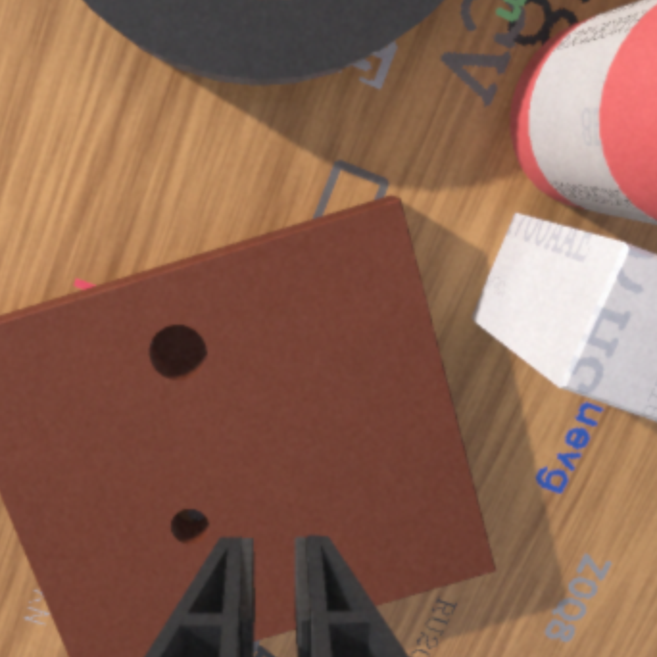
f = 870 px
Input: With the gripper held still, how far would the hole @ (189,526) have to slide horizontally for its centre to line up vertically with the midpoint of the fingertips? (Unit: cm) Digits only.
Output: 2.7
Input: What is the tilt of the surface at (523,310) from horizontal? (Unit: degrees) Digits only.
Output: 90
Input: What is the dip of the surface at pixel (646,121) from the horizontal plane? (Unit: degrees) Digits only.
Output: 62
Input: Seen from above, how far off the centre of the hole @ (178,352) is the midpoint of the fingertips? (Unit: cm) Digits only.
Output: 3.5
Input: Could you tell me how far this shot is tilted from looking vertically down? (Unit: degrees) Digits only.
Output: 13
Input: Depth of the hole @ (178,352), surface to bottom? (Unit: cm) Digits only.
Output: 1.2
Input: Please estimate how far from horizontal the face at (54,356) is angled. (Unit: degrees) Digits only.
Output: 0
